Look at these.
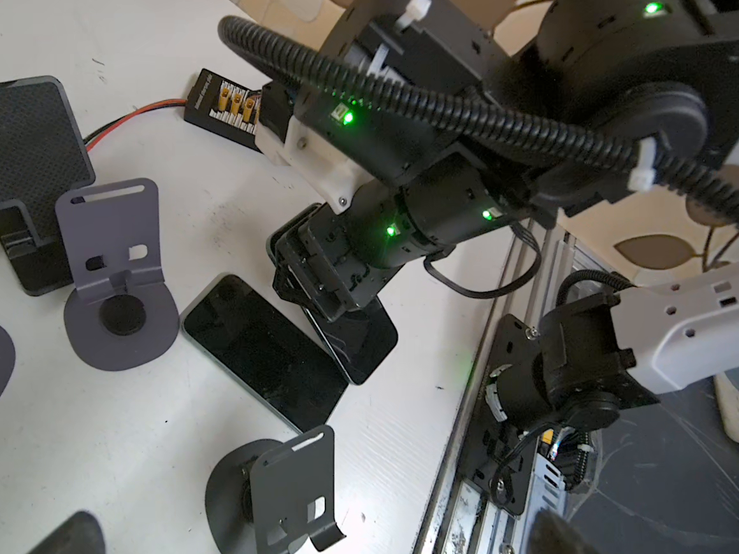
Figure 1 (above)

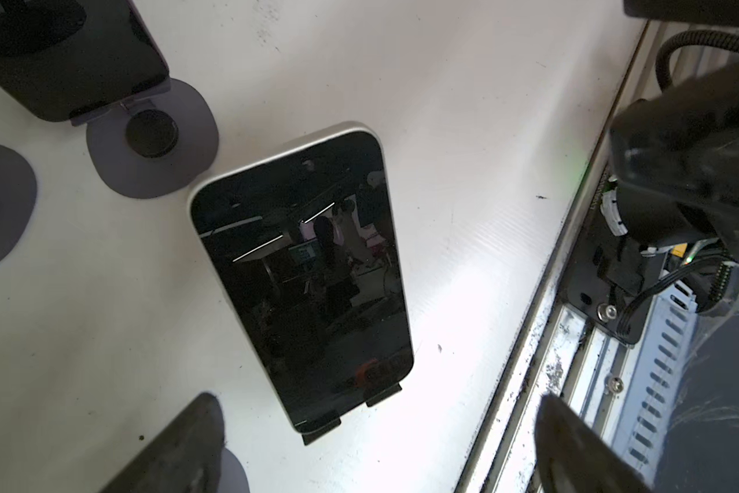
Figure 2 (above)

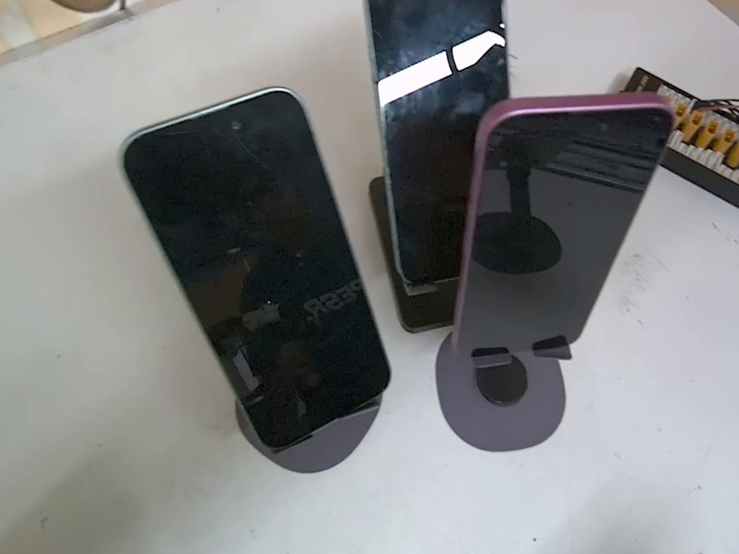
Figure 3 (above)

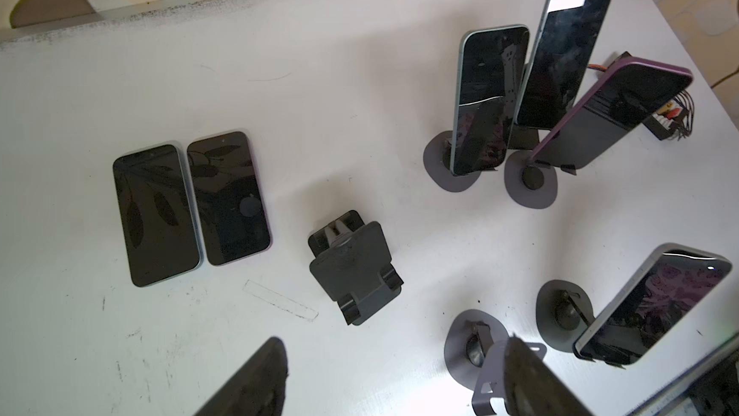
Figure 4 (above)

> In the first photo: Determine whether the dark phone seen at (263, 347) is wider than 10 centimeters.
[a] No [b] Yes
a
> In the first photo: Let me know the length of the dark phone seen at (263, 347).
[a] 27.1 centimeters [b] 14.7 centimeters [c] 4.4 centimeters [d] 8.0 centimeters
b
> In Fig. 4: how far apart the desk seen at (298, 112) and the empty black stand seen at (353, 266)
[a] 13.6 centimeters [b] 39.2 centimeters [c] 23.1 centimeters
c
